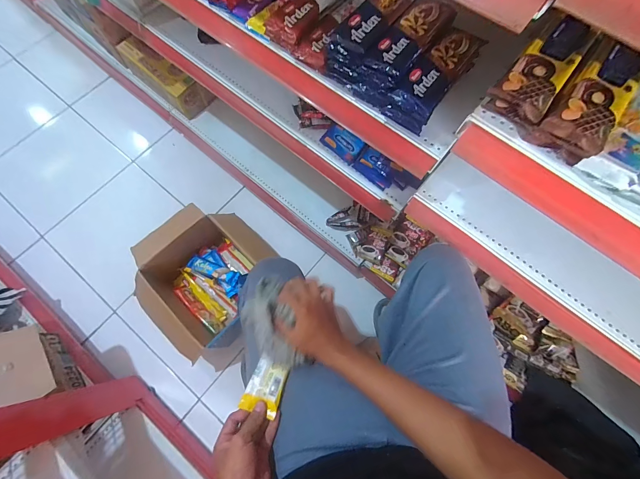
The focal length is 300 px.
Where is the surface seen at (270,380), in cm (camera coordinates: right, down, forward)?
(-7.3, 21.0, 43.8)

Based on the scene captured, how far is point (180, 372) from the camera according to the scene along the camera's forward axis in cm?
92.7

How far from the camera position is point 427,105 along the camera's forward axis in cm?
40.4

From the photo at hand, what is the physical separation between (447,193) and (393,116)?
0.655ft

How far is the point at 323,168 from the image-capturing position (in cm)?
71.9

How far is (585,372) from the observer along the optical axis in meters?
0.786

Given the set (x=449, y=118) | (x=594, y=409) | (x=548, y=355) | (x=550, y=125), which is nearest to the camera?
(x=550, y=125)

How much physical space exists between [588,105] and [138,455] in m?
1.118

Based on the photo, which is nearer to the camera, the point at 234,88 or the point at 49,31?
the point at 234,88

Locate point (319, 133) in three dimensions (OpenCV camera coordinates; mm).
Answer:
(-1, -250, 699)

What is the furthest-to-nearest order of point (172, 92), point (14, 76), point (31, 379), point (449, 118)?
1. point (14, 76)
2. point (172, 92)
3. point (31, 379)
4. point (449, 118)

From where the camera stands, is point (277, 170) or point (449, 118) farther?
point (277, 170)

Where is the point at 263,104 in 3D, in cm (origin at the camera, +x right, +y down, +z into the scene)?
(-14.1, -33.9, 74.1)

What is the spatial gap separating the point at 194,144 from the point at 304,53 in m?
0.855

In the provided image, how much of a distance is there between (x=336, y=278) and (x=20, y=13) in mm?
1936

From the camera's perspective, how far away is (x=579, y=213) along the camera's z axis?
34.4cm

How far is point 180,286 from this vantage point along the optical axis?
3.149ft

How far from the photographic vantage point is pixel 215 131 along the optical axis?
1063 millimetres

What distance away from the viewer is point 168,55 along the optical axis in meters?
0.835

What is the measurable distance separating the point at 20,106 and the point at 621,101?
1872 mm

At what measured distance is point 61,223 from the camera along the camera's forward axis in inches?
42.61

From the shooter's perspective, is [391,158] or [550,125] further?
[391,158]

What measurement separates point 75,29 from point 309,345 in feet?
5.171
